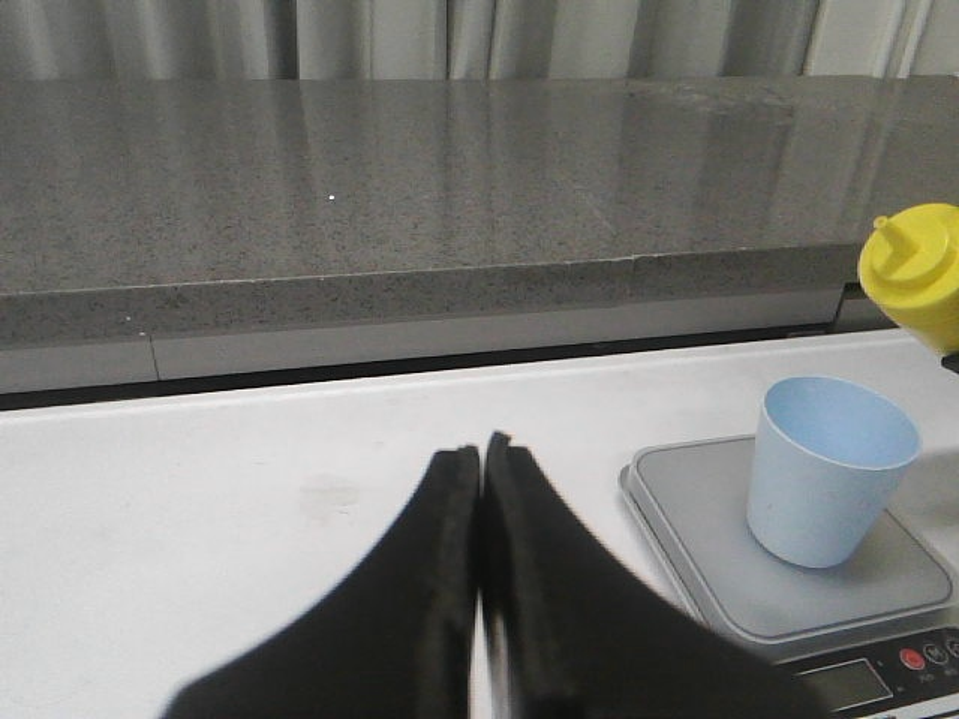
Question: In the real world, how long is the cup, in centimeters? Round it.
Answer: 10 cm

